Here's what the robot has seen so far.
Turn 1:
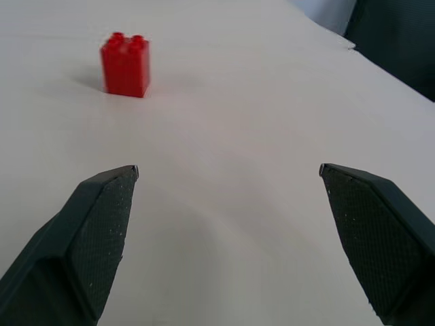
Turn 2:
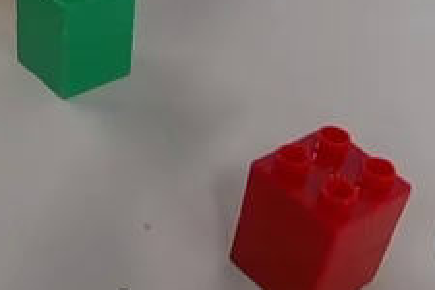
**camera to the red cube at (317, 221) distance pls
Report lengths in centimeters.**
Estimated at 19.4 cm.

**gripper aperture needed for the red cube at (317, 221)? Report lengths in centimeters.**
Around 4.8 cm across.

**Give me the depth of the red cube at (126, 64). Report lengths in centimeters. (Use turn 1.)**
Roughly 20.1 cm from the viewpoint.

